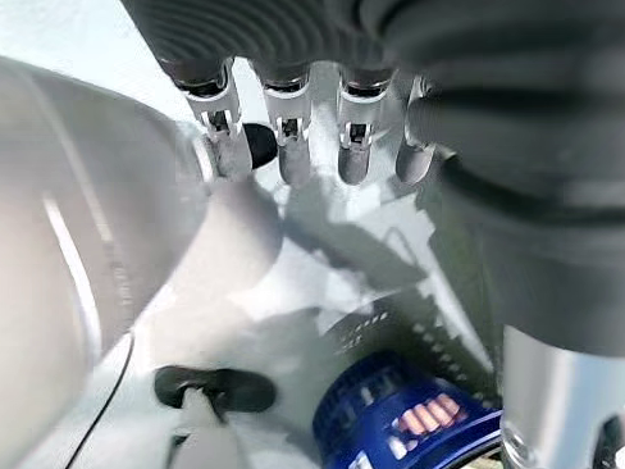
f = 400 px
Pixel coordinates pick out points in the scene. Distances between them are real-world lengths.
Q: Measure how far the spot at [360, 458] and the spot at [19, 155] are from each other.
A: 44.4cm
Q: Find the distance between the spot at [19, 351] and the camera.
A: 11.2cm
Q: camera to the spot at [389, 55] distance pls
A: 7.4cm
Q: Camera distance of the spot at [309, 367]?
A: 66.3cm
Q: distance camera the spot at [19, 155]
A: 12.3cm
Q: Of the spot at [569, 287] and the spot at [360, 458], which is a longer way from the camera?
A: the spot at [360, 458]
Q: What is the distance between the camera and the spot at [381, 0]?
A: 6.5cm
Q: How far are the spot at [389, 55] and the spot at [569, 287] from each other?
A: 5.0cm
